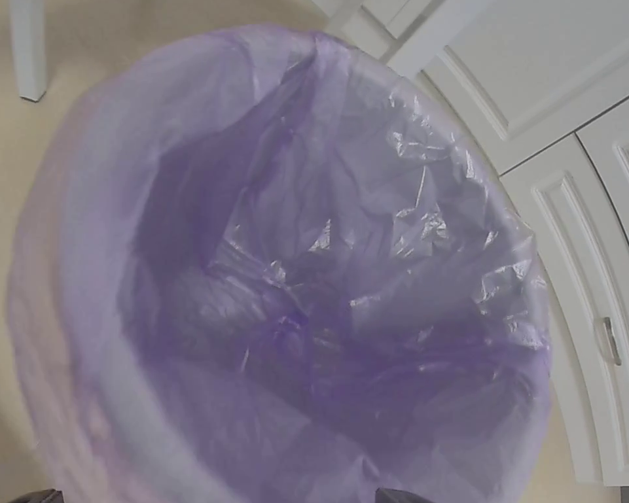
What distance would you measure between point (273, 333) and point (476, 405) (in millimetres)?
143

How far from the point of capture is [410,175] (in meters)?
0.205

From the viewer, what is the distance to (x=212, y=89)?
121 mm

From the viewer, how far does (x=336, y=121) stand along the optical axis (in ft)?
0.617

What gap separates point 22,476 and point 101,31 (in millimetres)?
581

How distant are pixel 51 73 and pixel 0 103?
0.081 m

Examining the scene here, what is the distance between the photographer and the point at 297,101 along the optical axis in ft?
0.551

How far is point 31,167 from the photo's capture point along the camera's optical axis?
0.273m

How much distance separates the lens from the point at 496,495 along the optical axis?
11.7 cm

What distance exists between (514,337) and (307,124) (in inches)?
6.30

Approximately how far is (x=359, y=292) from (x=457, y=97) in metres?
0.654

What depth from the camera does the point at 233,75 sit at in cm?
12.9

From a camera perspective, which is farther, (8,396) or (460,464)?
(8,396)

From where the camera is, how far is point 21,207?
25.2cm

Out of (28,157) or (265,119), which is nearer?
(265,119)

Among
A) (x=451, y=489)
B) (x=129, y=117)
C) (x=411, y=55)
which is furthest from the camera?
(x=411, y=55)

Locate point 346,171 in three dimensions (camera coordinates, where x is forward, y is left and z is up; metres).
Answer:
(0.209, -0.020, 0.047)

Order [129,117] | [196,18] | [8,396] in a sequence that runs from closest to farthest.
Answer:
1. [129,117]
2. [8,396]
3. [196,18]

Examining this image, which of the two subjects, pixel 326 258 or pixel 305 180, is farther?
pixel 326 258

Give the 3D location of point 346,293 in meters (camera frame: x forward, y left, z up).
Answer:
(0.244, -0.023, -0.029)

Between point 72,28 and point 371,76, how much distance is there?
48.5 centimetres

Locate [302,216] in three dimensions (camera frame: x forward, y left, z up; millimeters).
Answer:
(227, 7, 23)

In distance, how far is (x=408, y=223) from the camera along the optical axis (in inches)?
8.48
